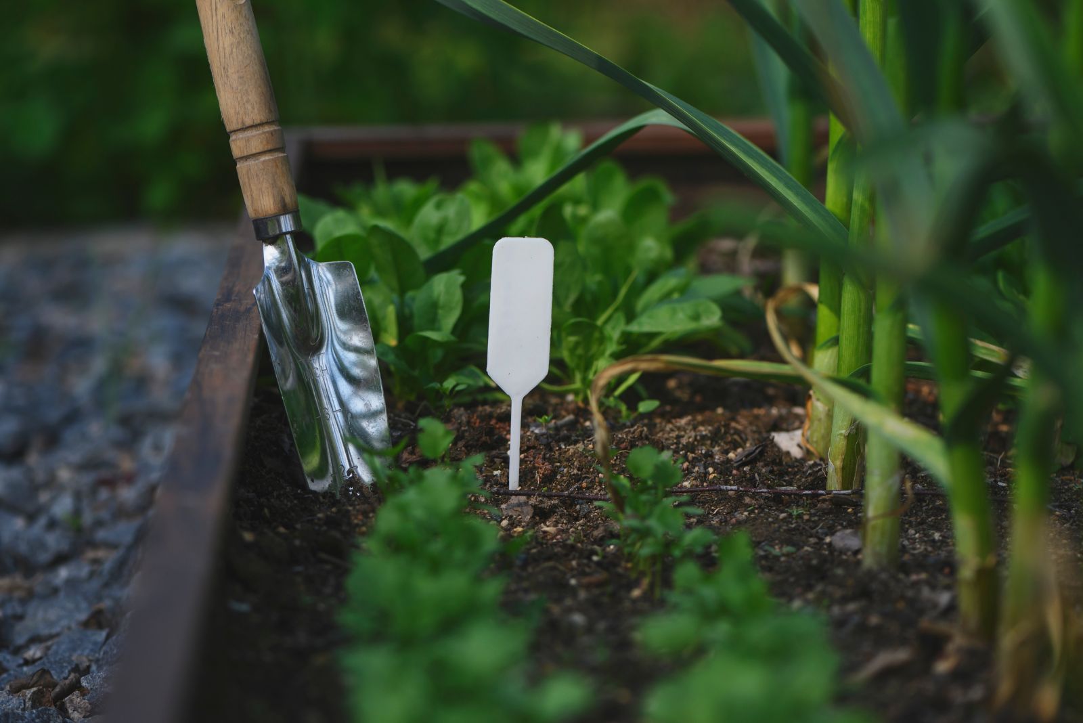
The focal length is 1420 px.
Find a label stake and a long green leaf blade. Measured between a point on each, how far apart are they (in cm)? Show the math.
Label stake: pixel (520, 327), depth ≈ 80.9 cm
Long green leaf blade: pixel (550, 185), depth ≈ 88.4 cm
Gap across the image ≈ 9.2 cm
Depth gap = 88.4 - 80.9 = 7.5 cm
Distance = √(gap across the image² + depth gap²) = √(9.2² + 7.5²) = 11.9 cm
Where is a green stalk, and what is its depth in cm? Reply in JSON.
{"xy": [888, 368], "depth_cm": 69.3}
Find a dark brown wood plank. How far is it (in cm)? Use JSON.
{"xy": [507, 135], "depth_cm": 136.4}
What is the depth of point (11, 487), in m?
1.12
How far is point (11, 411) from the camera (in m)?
1.25
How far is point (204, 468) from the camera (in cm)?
67.0
